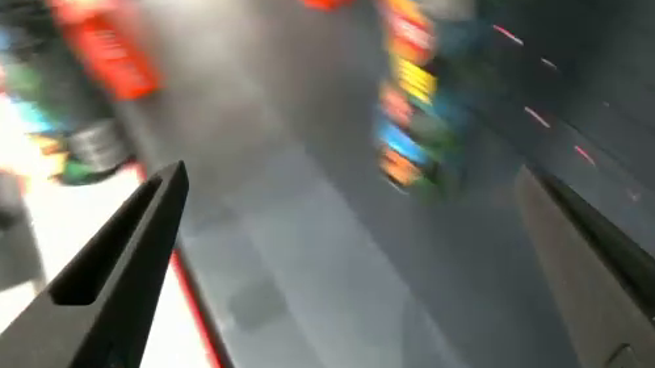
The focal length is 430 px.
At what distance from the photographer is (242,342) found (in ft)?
1.039

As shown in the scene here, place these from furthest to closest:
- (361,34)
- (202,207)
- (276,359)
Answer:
(361,34)
(202,207)
(276,359)

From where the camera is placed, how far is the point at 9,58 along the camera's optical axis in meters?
0.304

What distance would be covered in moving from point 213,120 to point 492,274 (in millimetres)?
299

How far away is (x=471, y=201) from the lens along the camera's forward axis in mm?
359

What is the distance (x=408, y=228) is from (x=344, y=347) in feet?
0.355

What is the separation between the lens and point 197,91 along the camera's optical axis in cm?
46.4

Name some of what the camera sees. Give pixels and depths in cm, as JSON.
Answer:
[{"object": "shelf", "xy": [339, 309], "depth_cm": 32.2}, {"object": "standing chip can", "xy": [411, 86], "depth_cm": 27.8}]

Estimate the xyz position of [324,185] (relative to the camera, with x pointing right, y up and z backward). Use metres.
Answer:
(-0.003, -0.002, -0.383)

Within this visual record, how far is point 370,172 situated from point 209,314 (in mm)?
180

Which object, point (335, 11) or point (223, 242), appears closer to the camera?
point (223, 242)

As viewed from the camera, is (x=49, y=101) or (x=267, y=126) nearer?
(x=49, y=101)

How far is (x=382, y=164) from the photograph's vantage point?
38.9 centimetres

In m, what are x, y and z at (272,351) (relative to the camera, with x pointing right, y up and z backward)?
(-0.040, -0.122, -0.311)

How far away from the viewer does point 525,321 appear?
0.303m

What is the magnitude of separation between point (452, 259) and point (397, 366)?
0.092 metres

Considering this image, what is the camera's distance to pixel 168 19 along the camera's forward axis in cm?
54.3

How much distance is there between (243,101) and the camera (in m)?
0.448
